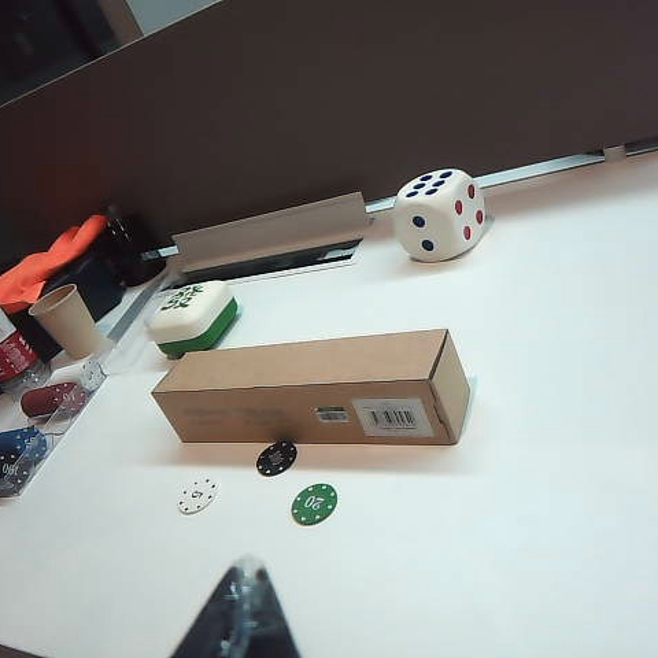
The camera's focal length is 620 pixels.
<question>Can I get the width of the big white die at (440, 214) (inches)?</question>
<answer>Roughly 4.3 inches</answer>
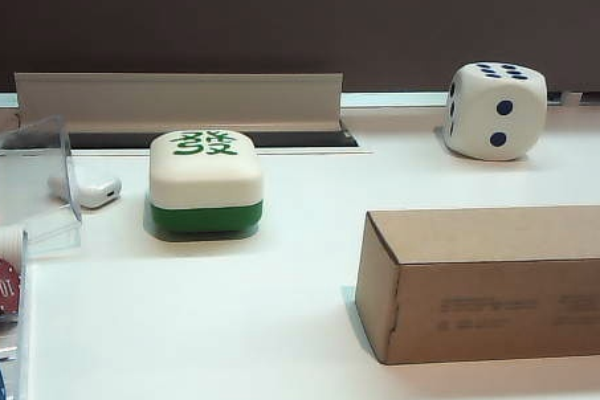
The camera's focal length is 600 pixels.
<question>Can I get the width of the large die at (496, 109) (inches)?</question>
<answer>Roughly 3.8 inches</answer>
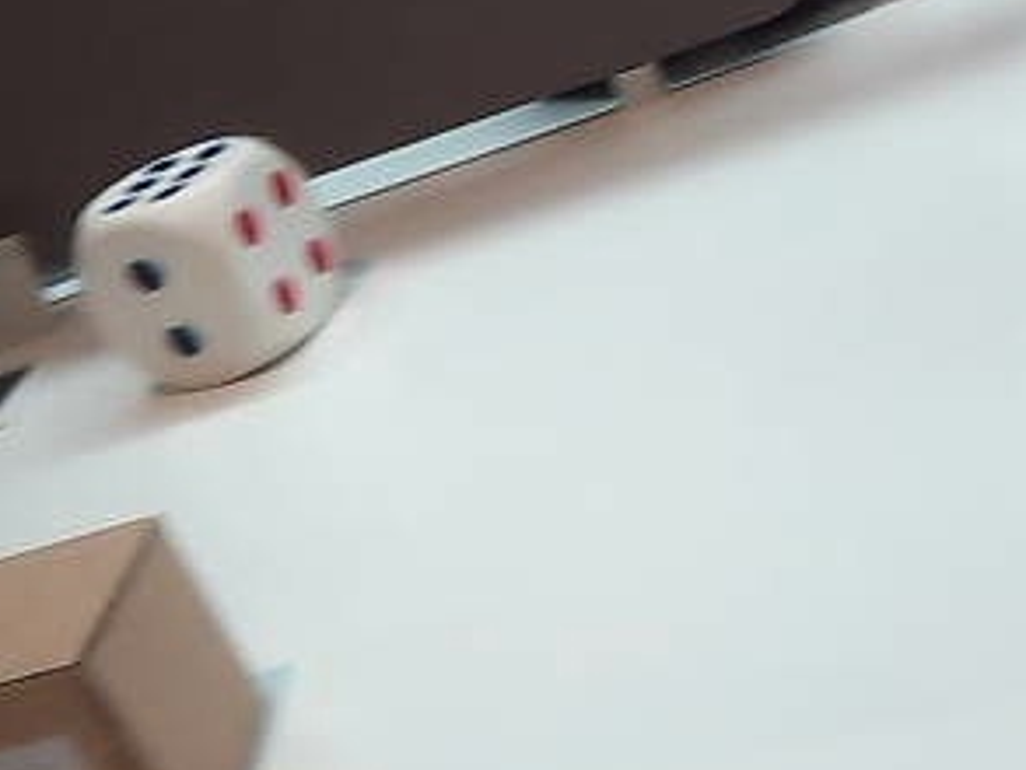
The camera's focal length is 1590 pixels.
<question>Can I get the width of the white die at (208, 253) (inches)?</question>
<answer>Roughly 4.4 inches</answer>
